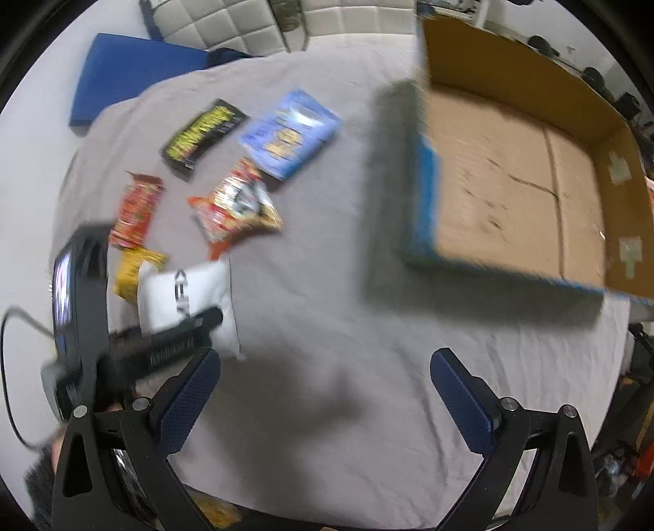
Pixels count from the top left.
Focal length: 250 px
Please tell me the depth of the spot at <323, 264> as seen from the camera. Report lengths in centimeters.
Approx. 25.5 cm
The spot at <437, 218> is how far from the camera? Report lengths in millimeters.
Approx. 240 mm
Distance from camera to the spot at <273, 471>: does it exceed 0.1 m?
Yes
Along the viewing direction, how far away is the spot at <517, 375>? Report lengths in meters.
Approx. 0.222 m
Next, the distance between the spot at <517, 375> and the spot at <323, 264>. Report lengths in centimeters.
Approx. 27.1 cm
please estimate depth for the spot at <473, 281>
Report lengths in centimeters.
Approx. 23.5 cm
